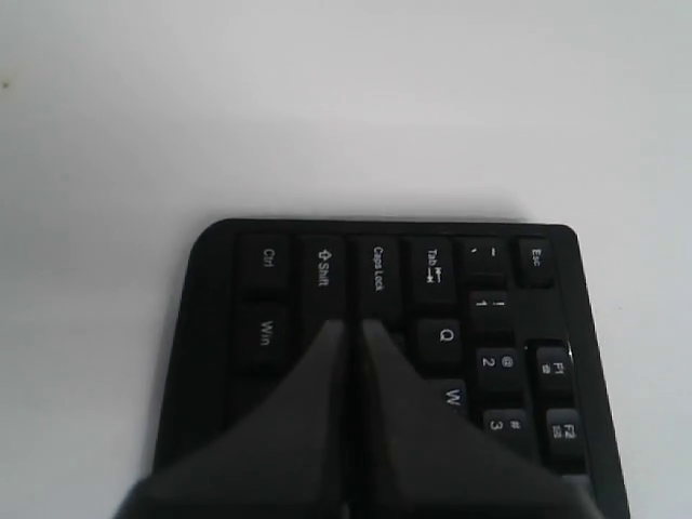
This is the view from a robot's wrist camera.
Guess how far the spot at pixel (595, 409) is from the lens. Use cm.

~17.5 centimetres.

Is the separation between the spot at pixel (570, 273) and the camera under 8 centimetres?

No.

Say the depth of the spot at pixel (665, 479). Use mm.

~192 millimetres.

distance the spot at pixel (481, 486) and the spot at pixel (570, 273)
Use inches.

~6.0 inches.

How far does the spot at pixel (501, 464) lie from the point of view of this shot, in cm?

~6.2 centimetres.

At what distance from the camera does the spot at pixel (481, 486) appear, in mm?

~55 millimetres.

